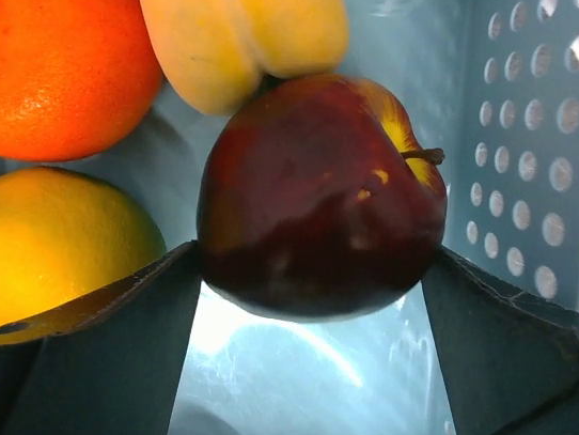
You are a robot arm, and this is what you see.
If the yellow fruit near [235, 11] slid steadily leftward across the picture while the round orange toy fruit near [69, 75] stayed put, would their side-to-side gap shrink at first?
yes
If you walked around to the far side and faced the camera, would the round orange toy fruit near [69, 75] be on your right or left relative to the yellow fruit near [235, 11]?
right
